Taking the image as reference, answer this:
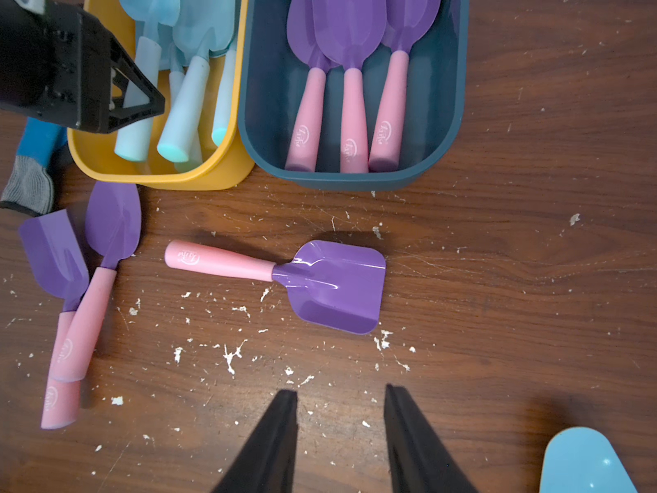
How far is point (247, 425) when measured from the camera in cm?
26.1

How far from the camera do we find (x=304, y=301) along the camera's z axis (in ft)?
0.838

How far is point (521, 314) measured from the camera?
0.229 metres

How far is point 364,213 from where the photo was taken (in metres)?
0.264

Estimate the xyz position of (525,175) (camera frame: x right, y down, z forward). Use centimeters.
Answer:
(17.1, -5.8, 23.9)

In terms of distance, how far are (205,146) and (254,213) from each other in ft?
0.281

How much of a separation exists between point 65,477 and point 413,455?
415 mm

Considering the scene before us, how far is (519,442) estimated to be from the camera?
0.219m

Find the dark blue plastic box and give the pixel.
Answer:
(350,181)

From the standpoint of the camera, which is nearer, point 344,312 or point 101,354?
point 344,312

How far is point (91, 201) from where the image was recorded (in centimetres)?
31.5

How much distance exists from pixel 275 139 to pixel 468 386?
26.4 centimetres

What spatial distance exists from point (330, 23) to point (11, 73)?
232 millimetres

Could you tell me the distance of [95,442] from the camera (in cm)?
29.1

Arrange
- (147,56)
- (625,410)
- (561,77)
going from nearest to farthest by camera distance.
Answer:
1. (625,410)
2. (561,77)
3. (147,56)

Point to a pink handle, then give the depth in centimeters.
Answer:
[230,263], 26.3 centimeters

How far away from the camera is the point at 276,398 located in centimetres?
8.6

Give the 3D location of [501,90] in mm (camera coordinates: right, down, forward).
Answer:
(157, -132, 250)
